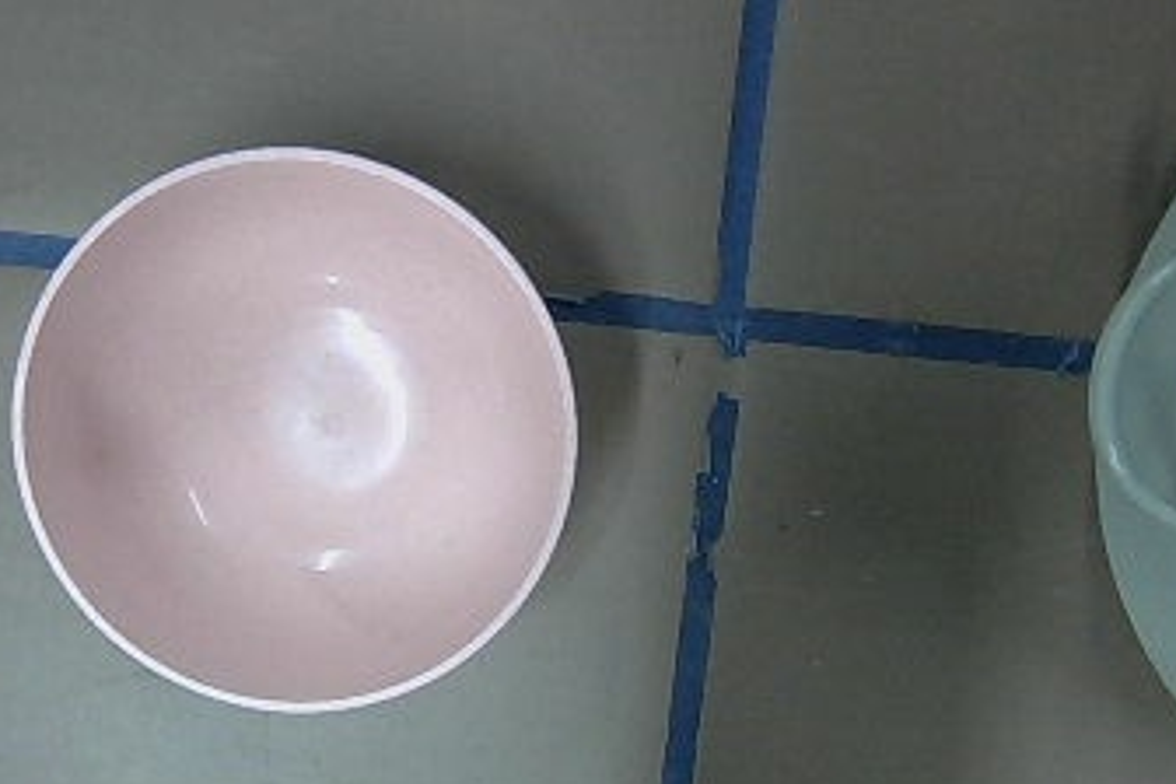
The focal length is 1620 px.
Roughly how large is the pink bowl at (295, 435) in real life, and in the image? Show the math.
Physical size: about 15.0 cm
Edges: (15, 430), (575, 430)
Size in the image = 575 - 15 = 560 px
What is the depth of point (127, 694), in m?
0.512
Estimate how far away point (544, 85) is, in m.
0.477
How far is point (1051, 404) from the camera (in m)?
0.495
